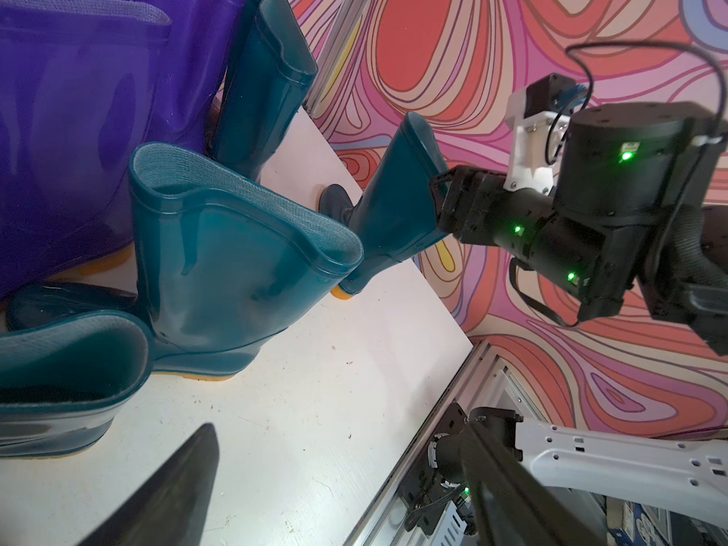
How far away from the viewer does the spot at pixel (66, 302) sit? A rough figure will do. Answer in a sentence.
The camera sees the spot at pixel (66, 302) at a depth of 29 cm.

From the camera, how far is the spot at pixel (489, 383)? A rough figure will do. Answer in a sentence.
In this image, the depth of the spot at pixel (489, 383) is roughly 68 cm.

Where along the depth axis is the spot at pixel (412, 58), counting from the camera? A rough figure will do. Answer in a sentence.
The spot at pixel (412, 58) lies at roughly 64 cm from the camera.

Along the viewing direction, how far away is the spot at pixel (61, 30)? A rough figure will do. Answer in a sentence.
Along the camera's viewing axis, the spot at pixel (61, 30) is 18 cm out.

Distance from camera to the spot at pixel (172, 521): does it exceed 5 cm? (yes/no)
yes

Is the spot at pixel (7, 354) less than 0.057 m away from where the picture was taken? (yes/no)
no

